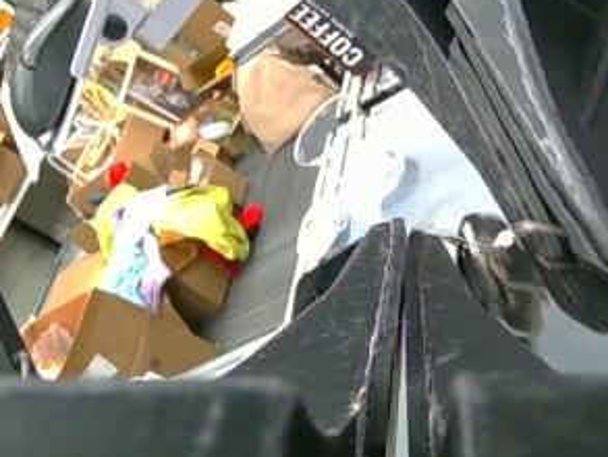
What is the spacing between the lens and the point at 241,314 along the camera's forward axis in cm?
262.1

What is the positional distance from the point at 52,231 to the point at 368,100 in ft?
10.148

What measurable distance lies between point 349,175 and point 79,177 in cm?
280.1

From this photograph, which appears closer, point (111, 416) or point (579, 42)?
point (111, 416)

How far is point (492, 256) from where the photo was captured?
0.512 feet

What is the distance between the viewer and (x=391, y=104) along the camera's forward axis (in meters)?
0.949

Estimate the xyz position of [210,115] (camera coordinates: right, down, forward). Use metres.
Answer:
(-0.378, -0.471, 3.414)

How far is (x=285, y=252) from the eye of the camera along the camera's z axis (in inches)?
103.47

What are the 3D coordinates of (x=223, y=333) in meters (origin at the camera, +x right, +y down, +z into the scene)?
(-0.244, 0.323, 2.644)

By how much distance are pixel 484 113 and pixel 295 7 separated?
853 millimetres

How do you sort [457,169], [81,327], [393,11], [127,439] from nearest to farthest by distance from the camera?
[127,439] → [393,11] → [457,169] → [81,327]

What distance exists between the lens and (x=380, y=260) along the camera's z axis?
4.91 inches

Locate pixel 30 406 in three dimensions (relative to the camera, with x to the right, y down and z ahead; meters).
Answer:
(-0.011, 0.007, 0.037)

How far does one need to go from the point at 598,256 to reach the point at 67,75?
1.464 ft

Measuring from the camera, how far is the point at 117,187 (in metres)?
3.081

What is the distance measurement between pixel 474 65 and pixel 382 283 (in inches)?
2.97

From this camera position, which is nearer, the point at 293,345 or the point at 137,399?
the point at 137,399

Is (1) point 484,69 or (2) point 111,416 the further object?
(1) point 484,69

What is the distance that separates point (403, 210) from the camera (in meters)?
0.817

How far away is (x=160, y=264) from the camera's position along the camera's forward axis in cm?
258.5

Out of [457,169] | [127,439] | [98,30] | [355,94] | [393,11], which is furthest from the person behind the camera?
[355,94]

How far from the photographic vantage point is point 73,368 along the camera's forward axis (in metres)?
2.271

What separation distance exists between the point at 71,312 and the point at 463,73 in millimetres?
2414
